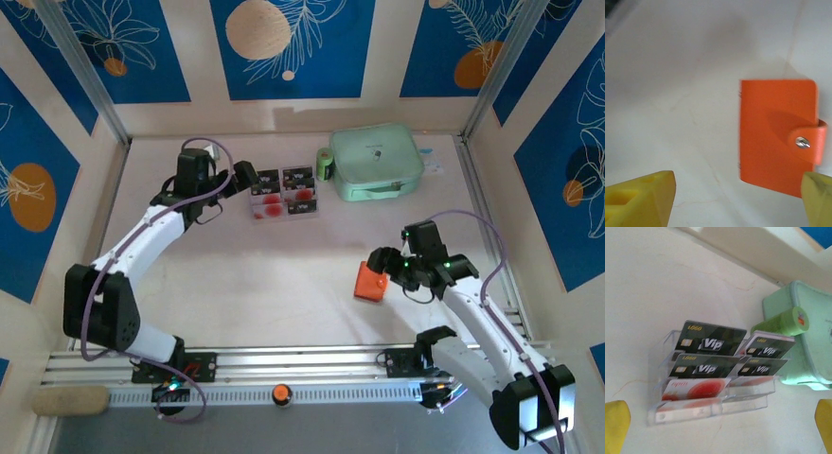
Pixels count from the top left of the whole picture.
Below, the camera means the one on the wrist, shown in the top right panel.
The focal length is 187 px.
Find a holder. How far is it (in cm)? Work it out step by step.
Pixel: (777, 135)
Edges: (783, 79), (783, 192)
Size in the image = 192 - 79 = 113 px
Actual size: about 10.1 cm
Distance = focal length * actual size / size in the image = 187 * 10.1 / 113 = 16.7 cm
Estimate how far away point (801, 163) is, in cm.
15.6
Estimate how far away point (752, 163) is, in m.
0.182
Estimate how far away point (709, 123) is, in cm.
22.0
